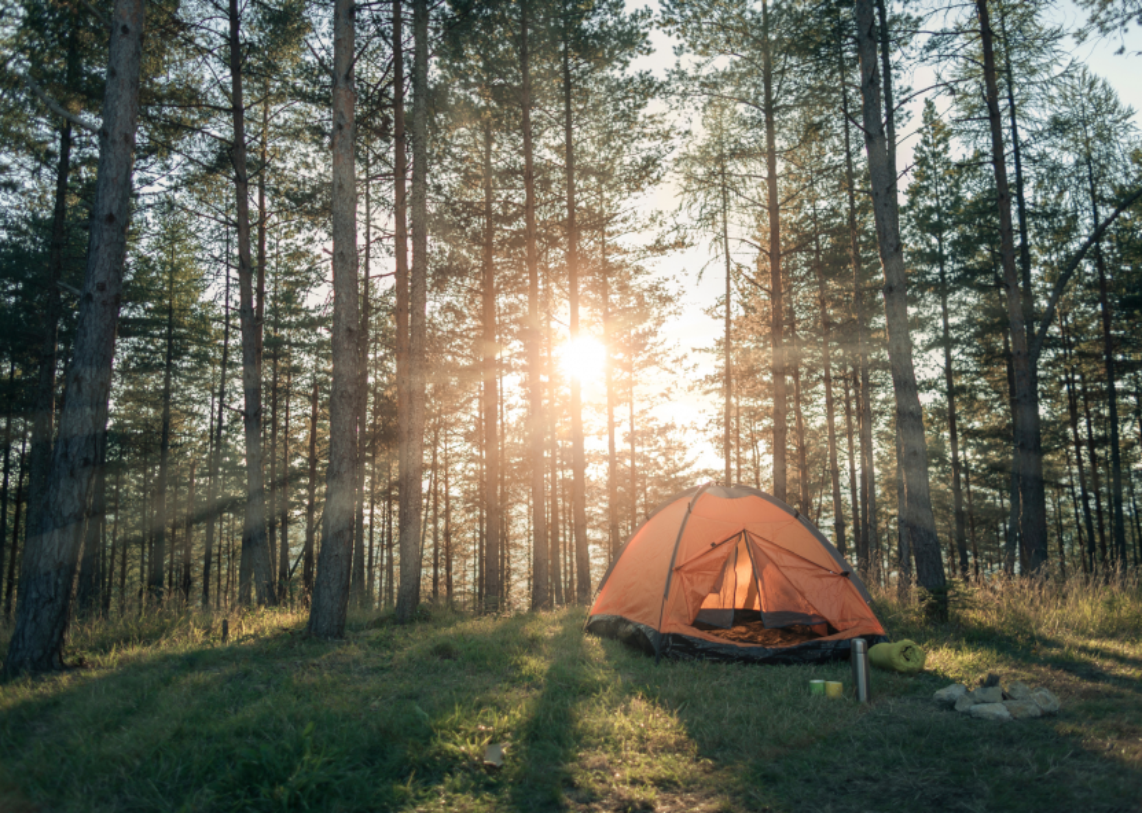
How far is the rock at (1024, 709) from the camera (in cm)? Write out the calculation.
Edge pixels: (1006, 709), (1041, 709)
Real size ≈ 26.2 cm
Apparent size = 1041 - 1006 = 35 px
Focal length ≈ 600 px
Depth = focal length · real size / apparent size = 600 · 26.2 / 35 = 449.1 cm
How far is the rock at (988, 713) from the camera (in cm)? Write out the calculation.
Edge pixels: (969, 712), (1010, 712)
Real size ≈ 30.8 cm
Apparent size = 1010 - 969 = 41 px
Depth = focal length · real size / apparent size = 600 · 30.8 / 41 = 450.7 cm
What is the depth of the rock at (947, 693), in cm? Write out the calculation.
Edge pixels: (933, 694), (964, 694)
Real size ≈ 25.8 cm
Apparent size = 964 - 933 = 31 px
Depth = focal length · real size / apparent size = 600 · 25.8 / 31 = 499.4 cm
